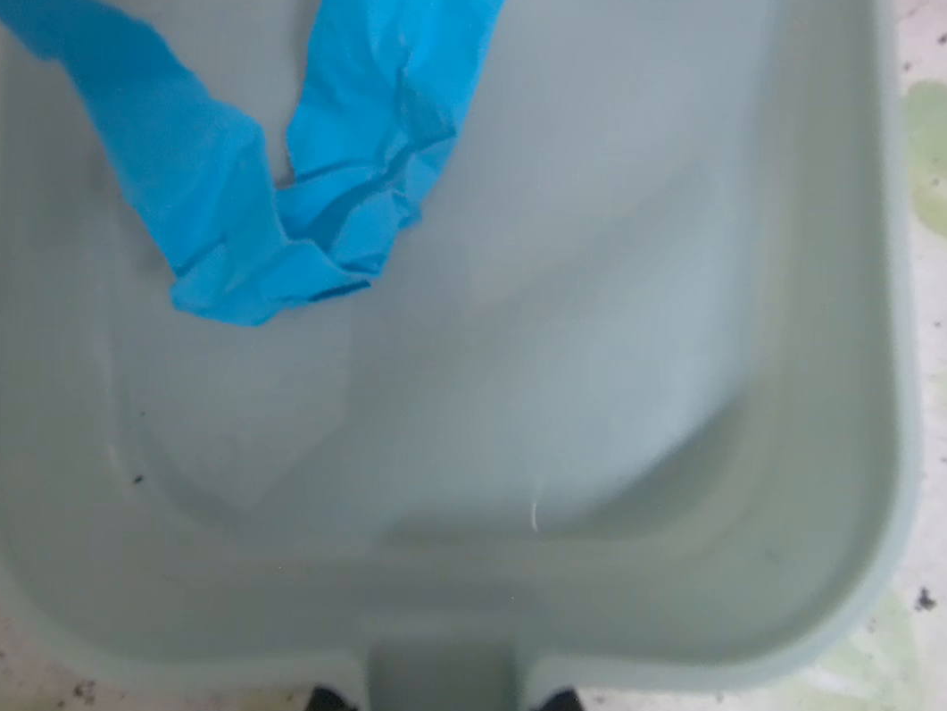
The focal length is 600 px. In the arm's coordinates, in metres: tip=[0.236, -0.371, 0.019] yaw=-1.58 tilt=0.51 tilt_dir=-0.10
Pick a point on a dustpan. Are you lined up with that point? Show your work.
Dustpan: pixel (551, 467)
Where the gripper would land: (438, 632)
Error right in the picture ≈ 0.019 m
Error up in the picture ≈ 0.025 m
Picture right, in the arm's axes = (cos(yaw), sin(yaw)) = (cos(-1.58), sin(-1.58)) = (-0.009, -1.000)
Picture up, in the arm's axes = (-sin(yaw), cos(yaw)) = (1.000, -0.009)
Move = error right · picture right + error up · picture up = 0.019 · (-0.009, -1.000) + 0.025 · (1.000, -0.009) = (0.025, -0.019) m
Goal = tip + move = (0.236, -0.371) + (0.025, -0.019) = (0.261, -0.390) m
Length of the move = √(0.025² + (-0.019)²) = 0.031 m
Lined up (within 0.02 m)? 0.031 ≥ 0.02, so no
